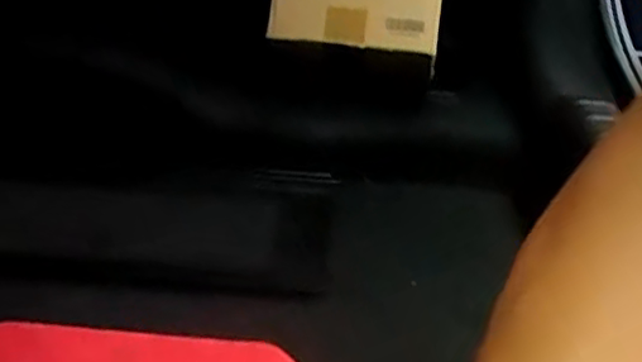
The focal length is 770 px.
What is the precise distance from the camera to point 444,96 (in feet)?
3.117

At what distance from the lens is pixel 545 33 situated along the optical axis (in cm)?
100.8

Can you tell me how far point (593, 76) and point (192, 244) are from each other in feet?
1.888

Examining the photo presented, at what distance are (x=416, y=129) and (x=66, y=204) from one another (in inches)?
16.48

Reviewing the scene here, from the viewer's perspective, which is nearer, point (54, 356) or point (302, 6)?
point (54, 356)

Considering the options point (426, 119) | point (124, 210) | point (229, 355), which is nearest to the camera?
point (229, 355)

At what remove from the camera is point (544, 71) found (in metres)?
1.004

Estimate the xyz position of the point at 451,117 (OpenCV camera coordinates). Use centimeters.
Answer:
(16.3, -7.9, 96.2)

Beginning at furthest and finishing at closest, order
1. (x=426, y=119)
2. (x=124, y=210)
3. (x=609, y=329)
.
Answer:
(x=426, y=119)
(x=124, y=210)
(x=609, y=329)

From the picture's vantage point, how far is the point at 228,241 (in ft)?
2.838

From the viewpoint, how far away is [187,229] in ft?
2.837

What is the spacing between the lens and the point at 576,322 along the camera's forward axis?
267mm

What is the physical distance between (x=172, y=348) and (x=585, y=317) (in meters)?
0.442

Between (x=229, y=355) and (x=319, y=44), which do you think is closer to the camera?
(x=229, y=355)

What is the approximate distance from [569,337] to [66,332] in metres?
0.506

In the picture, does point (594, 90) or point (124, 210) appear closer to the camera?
point (124, 210)

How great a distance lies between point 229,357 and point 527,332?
1.303ft

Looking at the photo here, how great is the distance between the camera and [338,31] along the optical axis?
86.8 centimetres

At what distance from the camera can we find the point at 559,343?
26.8cm

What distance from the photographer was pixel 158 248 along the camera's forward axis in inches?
33.05

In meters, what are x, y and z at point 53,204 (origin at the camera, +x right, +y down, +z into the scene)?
(-0.296, 0.027, 0.865)

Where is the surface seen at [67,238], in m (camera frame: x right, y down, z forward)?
(-0.267, 0.061, 0.821)

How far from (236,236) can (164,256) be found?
86 millimetres
